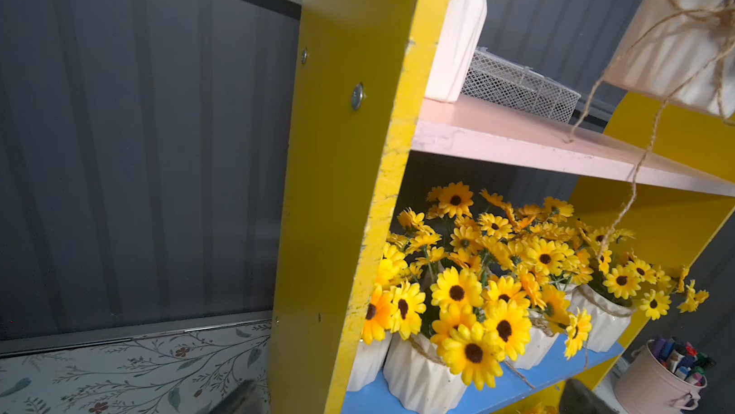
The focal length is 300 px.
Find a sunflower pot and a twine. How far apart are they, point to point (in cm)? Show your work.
Sunflower pot: at (429, 390), depth ≈ 28.5 cm
Twine: at (727, 12), depth ≈ 17.5 cm
Gap across the image ≈ 30.8 cm
Depth gap = 28.5 − 17.5 = 11.0 cm
Total distance = √(gap across the image² + depth gap²) = √(30.8² + 11.0²) = 32.7 cm
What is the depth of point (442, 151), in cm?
13.4
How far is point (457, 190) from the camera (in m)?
0.34
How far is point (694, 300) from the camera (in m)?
0.40
